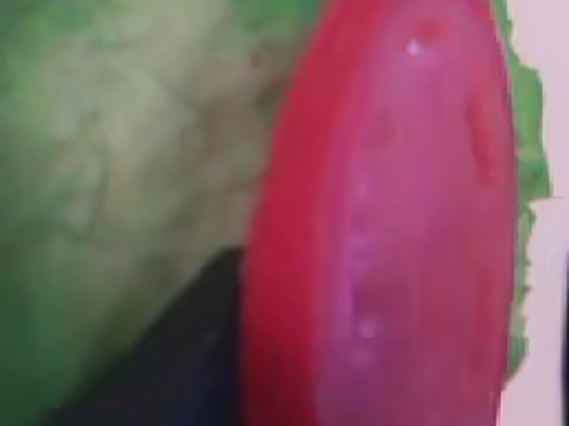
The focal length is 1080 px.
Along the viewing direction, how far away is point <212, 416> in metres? 0.095 metres
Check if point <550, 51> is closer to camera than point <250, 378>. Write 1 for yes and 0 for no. 0
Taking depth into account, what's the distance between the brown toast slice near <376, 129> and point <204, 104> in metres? brown toast slice not found
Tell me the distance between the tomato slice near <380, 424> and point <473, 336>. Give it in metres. 0.026 metres
